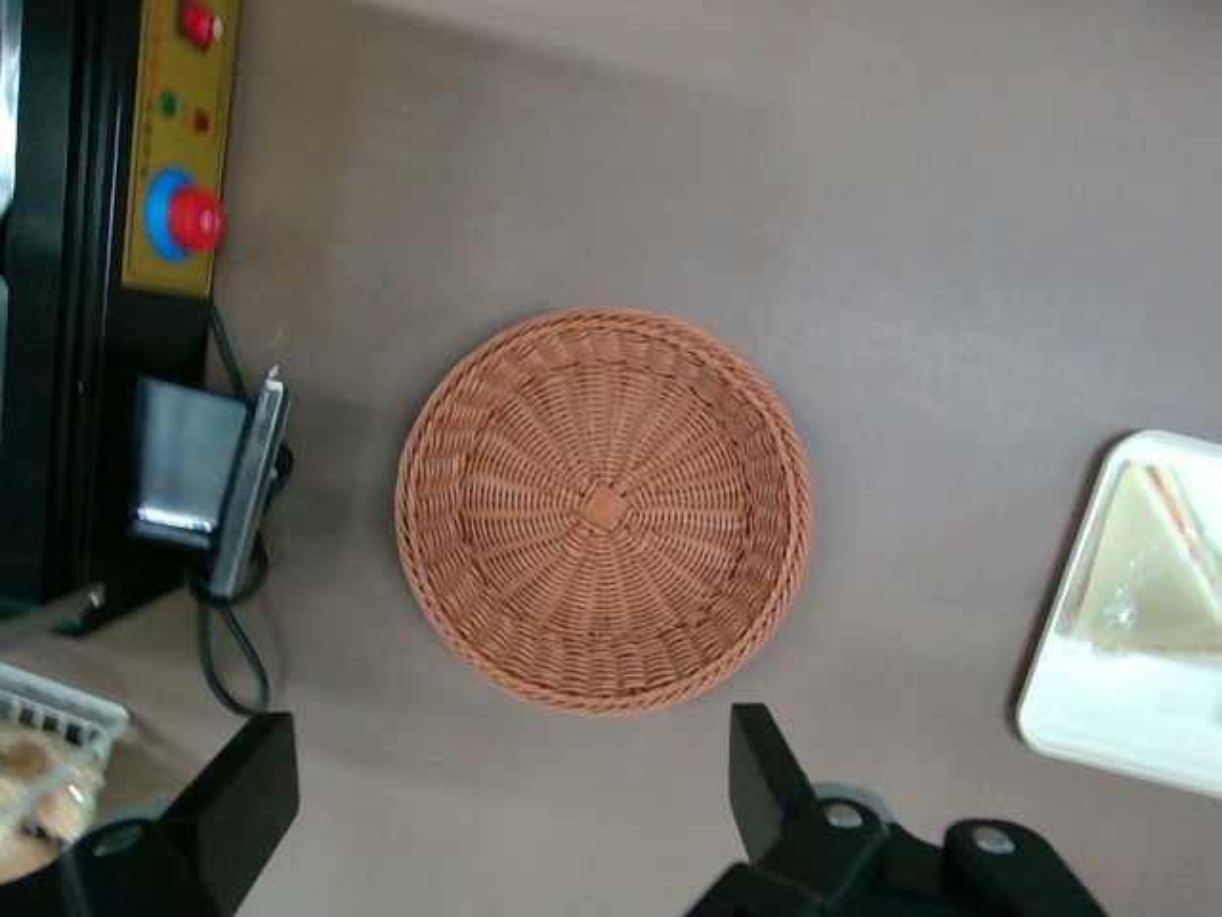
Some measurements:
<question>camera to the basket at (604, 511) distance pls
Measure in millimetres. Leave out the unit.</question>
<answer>560</answer>
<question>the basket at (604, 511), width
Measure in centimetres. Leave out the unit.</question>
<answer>29.2</answer>
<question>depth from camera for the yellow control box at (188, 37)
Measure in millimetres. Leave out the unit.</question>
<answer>472</answer>
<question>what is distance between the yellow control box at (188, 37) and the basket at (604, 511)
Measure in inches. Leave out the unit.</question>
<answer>16.4</answer>
